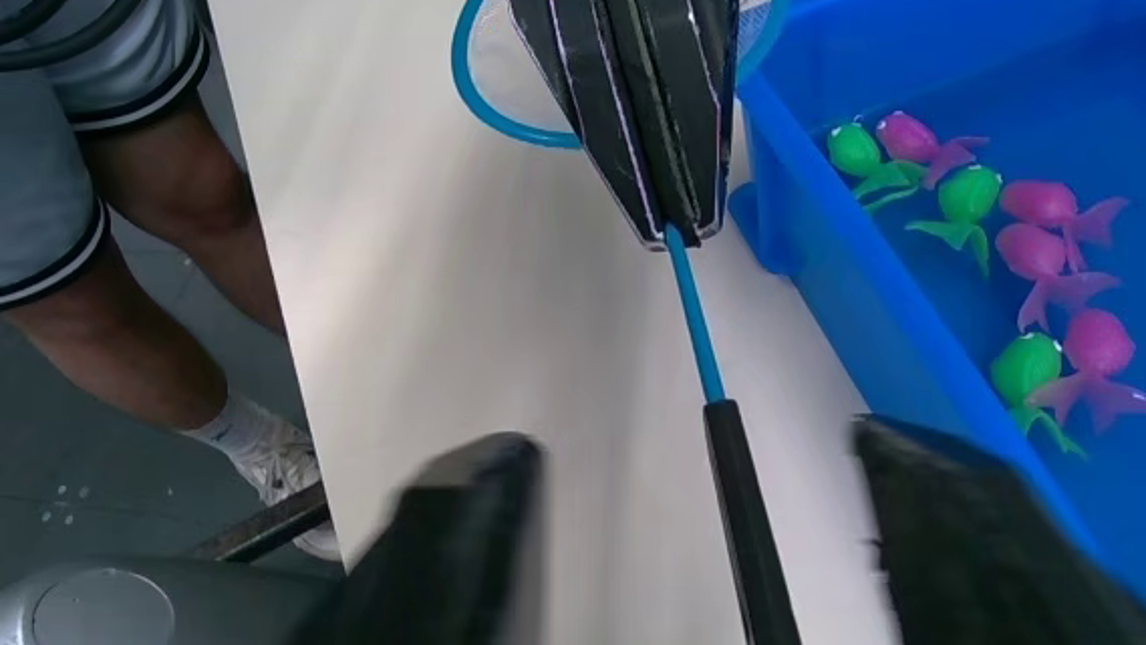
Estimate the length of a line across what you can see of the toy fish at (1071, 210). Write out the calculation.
True size ≈ 3.0 cm
Edge pixels: (1038, 181), (1108, 242)
Apparent size = √((1108 - 1038)² + (242 - 181)²) = 93 px
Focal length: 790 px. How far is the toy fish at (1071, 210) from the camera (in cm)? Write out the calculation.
Depth = focal length × true size / apparent size = 790 × 3.0 / 93 = 25.5 cm
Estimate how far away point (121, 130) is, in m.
0.669
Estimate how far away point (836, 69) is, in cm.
27.2
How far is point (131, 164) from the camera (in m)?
0.703
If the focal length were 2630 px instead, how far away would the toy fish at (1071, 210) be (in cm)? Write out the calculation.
Depth = focal length × true size / apparent size = 2630 × 3.0 / 93 = 84.8 cm
